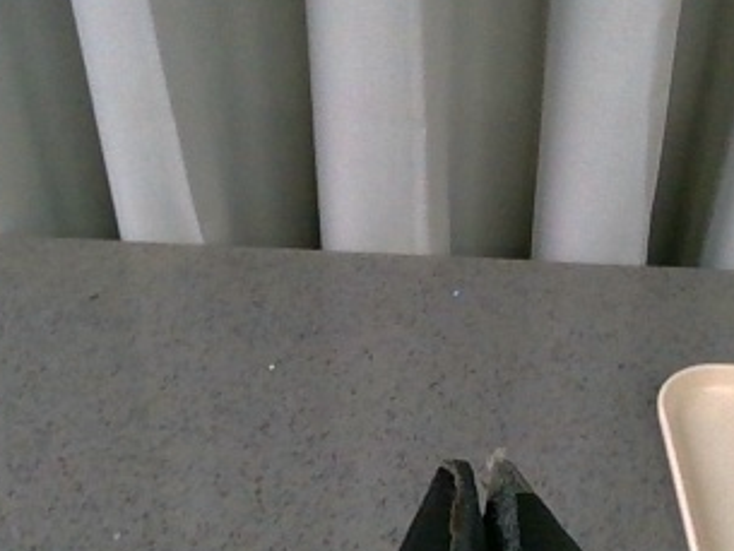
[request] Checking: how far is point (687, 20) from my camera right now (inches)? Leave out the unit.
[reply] 19.9
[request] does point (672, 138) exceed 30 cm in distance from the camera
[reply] yep
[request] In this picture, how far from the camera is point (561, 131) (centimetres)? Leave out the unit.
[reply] 52.9
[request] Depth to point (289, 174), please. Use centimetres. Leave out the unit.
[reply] 59.5
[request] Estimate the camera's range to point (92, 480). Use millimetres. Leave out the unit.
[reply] 427
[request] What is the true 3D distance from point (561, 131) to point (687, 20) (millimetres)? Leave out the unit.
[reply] 86
